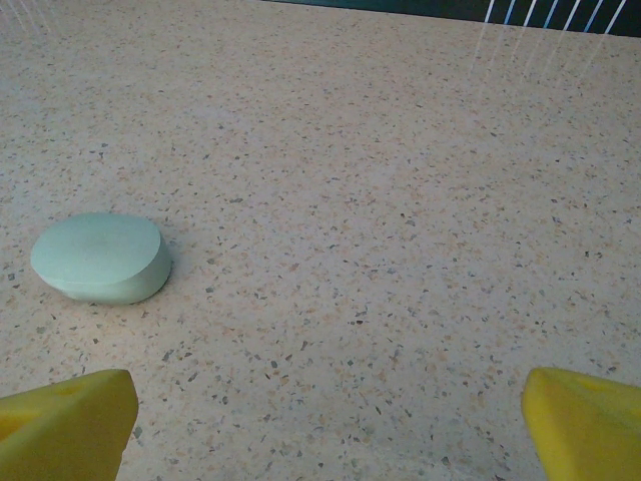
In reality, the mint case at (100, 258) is 4.3 centimeters wide.
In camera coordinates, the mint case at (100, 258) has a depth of 17.3 centimeters.
